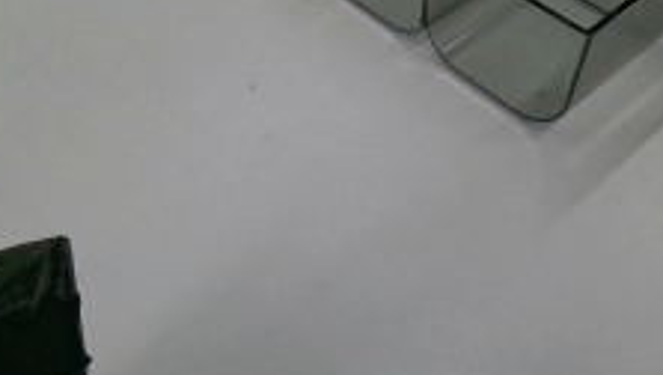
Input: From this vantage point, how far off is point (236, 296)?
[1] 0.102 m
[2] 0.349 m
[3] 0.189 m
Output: 3
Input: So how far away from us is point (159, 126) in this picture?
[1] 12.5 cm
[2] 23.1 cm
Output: 2
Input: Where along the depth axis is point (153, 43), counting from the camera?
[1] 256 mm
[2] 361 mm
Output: 1
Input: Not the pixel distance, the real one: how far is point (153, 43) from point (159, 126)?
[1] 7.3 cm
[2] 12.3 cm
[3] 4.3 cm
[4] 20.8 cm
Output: 3
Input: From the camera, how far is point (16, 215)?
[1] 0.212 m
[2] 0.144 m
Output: 1
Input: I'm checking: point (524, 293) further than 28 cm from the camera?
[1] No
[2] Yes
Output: 1
